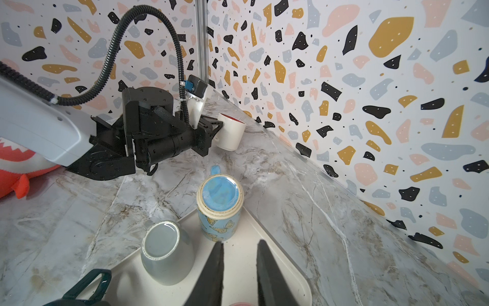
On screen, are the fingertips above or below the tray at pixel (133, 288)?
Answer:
The fingertips appear above the tray at pixel (133, 288) in the picture.
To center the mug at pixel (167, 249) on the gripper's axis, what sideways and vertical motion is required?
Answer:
Move the gripper 10.9 cm left and 14.1 cm down.
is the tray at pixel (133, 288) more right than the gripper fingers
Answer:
No.
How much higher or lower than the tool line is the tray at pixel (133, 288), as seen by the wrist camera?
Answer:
23.9 cm down.
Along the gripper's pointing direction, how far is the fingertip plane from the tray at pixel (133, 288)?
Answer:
About 10.1 cm.
